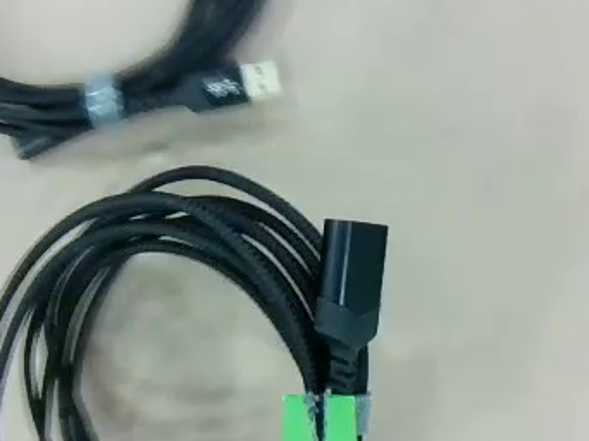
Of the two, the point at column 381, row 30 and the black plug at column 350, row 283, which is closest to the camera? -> Looks like the black plug at column 350, row 283.
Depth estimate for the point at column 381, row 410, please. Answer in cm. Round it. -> 24 centimetres.
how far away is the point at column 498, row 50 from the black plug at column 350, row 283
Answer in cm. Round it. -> Looks like 14 centimetres.
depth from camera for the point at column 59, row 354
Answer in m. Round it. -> Close to 0.22 metres.
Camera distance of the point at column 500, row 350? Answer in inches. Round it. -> It's roughly 9 inches from the lens.
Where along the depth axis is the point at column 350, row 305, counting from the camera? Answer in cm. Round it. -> Depth: 15 centimetres.
